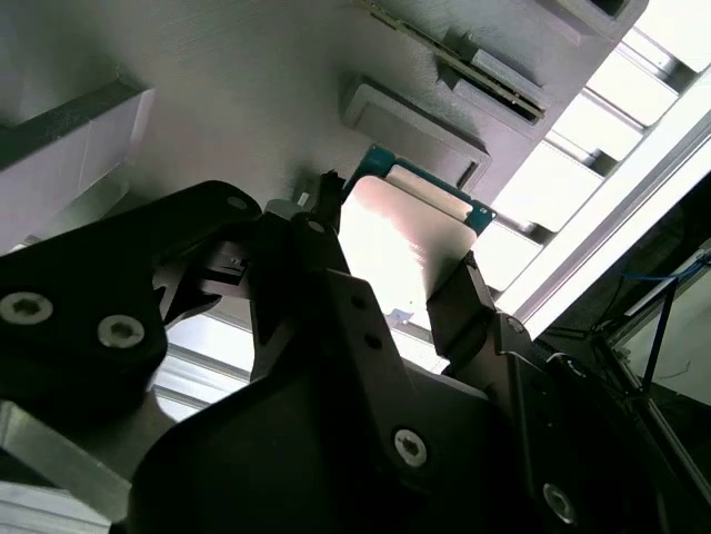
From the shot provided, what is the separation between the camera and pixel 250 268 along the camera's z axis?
112 millimetres

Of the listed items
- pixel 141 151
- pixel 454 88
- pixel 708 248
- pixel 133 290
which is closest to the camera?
pixel 133 290

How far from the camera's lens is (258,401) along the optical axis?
70 millimetres

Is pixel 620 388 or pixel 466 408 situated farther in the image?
pixel 620 388

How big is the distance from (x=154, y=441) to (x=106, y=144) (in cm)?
12.3

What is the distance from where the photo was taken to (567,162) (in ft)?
0.61

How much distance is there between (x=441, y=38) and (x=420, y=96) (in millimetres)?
21

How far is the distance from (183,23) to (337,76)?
56 millimetres

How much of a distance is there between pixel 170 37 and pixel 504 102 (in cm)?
11.9

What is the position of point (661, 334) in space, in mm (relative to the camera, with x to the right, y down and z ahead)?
(714, 164, 1010)

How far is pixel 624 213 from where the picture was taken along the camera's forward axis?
19.7 cm

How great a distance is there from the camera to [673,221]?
42.56 inches

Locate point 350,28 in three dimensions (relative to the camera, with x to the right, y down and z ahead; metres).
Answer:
(-0.001, -0.082, 0.153)

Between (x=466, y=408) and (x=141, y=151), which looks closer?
(x=466, y=408)

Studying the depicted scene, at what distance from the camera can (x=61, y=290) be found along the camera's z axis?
0.224ft

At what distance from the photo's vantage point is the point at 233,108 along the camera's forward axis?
16.9 centimetres

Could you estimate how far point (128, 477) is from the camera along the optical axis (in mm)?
58

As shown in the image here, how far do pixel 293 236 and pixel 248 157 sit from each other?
83mm

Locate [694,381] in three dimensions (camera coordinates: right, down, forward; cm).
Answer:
(99.4, 34.2, 126.8)

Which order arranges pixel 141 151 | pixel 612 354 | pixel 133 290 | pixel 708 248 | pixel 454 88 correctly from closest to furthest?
pixel 133 290 → pixel 454 88 → pixel 141 151 → pixel 708 248 → pixel 612 354

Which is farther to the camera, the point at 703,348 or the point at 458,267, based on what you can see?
the point at 703,348

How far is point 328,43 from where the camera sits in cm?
15.5

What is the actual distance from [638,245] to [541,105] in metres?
1.20
